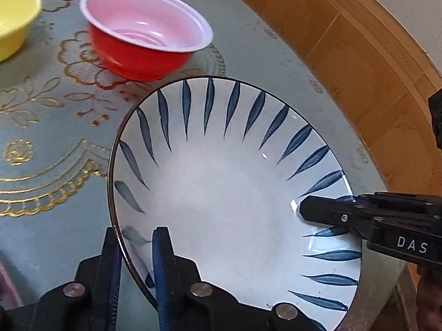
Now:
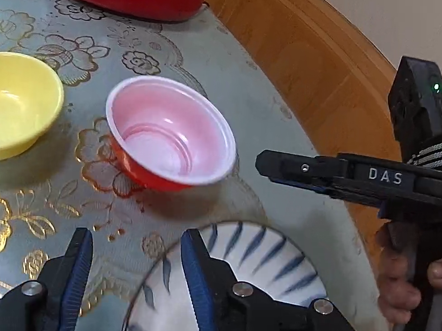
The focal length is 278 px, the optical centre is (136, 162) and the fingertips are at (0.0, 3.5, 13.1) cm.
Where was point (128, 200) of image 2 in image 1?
[111, 90]
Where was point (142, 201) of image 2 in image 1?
[126, 91]
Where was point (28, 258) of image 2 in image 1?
[9, 146]
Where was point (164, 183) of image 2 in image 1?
[143, 54]
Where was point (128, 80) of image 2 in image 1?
out of view
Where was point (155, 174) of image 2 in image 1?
[134, 45]
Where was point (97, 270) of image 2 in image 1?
[80, 154]
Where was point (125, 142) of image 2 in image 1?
[103, 26]
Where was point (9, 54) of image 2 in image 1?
out of view
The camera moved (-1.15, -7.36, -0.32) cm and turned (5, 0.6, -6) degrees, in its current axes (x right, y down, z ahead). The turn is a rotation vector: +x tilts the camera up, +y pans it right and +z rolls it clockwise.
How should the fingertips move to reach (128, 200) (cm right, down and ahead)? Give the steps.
Match in image 1: (111, 90)
Lens distortion: small
Corrected for the turn = (111, 90) rotated by (-5, -0.6, 6) degrees = (115, 113)
Parallax in y = 113 - 200 = -87 px
Pixels from centre = 113 - 162 = -49 px
Depth = (focal length * move down - pixels from centre * move ahead) / parallax = (278 * (-7.36) - (-49) * (-0.32)) / (-87) = (-2046.08 - 15.68) / (-87) = -2061.76 / (-87) = 23.7 cm
Right of the camera = (x - centre x) * depth / focal length = (128 - 136) * 23.7 / 278 = -0.7 cm
Down from the camera = (y - centre y) * depth / focal length = (200 - 162) * 23.7 / 278 = 3.2 cm
Offset = (right, down, depth) - fingertips = (-0.7, 3.2, 23.7) - (0.0, 3.5, 13.1) = (-0.7, -0.3, 10.6) cm
Is that point where the fingertips would close? no
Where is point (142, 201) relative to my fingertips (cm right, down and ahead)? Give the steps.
Match in image 1: (126, 91)
Lens distortion: small
Corrected for the turn = (126, 91) rotated by (-5, -0.6, 6) degrees = (129, 115)
Parallax in y = 115 - 201 = -86 px
Pixels from centre = 115 - 162 = -47 px
Depth = (focal length * move down - pixels from centre * move ahead) / parallax = (278 * (-7.36) - (-47) * (-0.32)) / (-86) = (-2046.08 - 15.04) / (-86) = -2061.12 / (-86) = 24.0 cm
Right of the camera = (x - centre x) * depth / focal length = (142 - 136) * 24.0 / 278 = 0.5 cm
Down from the camera = (y - centre y) * depth / focal length = (201 - 162) * 24.0 / 278 = 3.4 cm
Offset = (right, down, depth) - fingertips = (0.5, 3.4, 24.0) - (0.0, 3.5, 13.1) = (0.5, -0.1, 10.9) cm
Is that point where the fingertips would close? no
